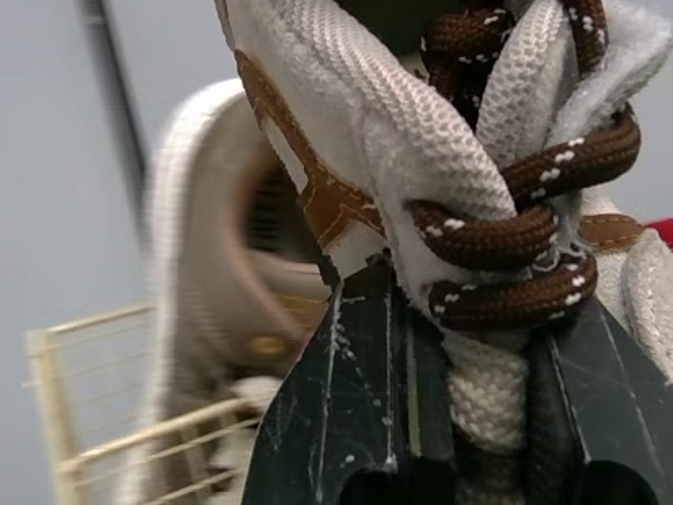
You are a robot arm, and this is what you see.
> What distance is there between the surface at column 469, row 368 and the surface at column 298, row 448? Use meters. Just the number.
0.020
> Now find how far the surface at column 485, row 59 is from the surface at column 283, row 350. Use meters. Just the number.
0.162
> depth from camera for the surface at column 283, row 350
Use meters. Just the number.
0.224
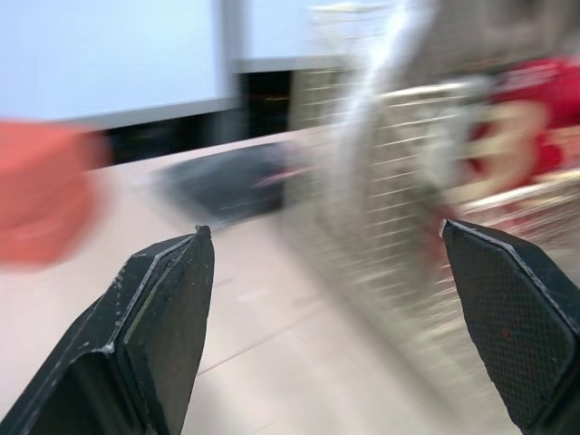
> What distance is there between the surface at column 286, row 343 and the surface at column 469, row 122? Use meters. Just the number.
0.199
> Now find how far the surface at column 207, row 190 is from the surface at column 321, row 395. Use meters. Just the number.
0.290
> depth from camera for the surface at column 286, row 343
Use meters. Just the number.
0.271
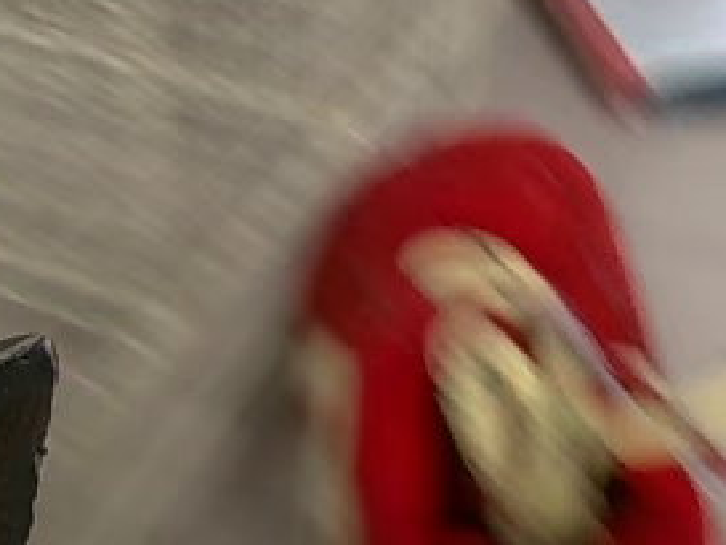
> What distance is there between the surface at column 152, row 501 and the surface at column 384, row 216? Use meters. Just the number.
0.069
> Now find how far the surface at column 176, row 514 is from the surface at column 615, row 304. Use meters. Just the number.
0.094
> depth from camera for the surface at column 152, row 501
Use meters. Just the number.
0.195
